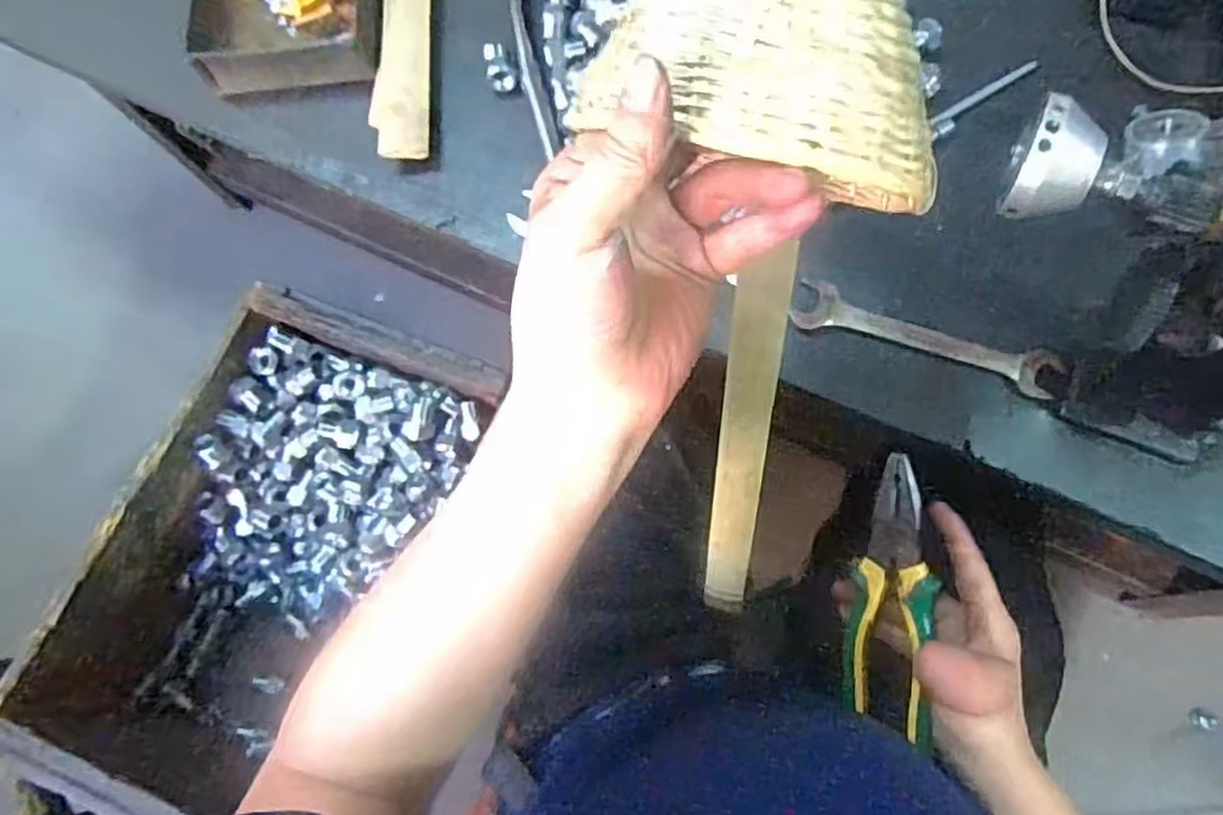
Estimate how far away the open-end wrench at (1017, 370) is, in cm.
47.4
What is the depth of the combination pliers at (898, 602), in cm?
46.1
